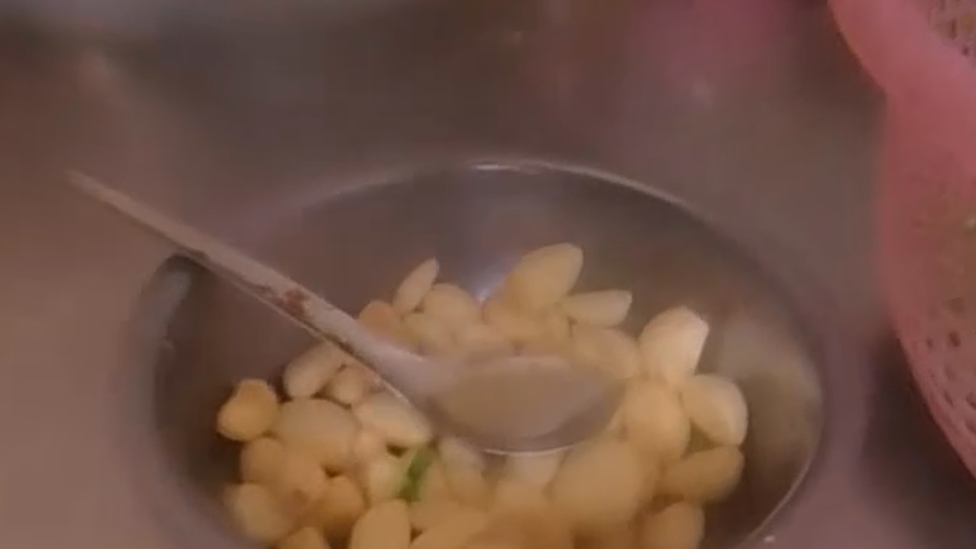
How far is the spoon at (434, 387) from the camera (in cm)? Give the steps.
Edge pixels: (76, 186), (619, 391)
Real span parallel to the image plane ~ 16.8 cm
Span in pixels = sqrt((619 - 76)**2 + (391 - 186)**2) = 580 px
Focal length ~ 880 px
Distance = focal length * real span / span in pixels = 880 * 16.8 / 580 = 25.5 cm
